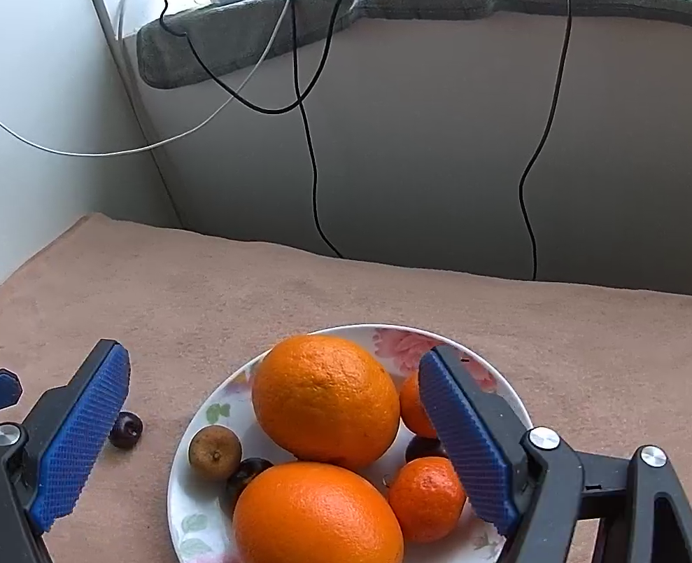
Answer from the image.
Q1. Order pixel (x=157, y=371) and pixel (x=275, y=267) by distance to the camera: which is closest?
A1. pixel (x=157, y=371)

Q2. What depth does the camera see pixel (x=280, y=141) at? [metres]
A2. approximately 0.453 m

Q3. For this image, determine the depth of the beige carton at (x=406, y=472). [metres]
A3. not in the image

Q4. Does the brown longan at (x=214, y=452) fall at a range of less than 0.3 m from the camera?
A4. yes

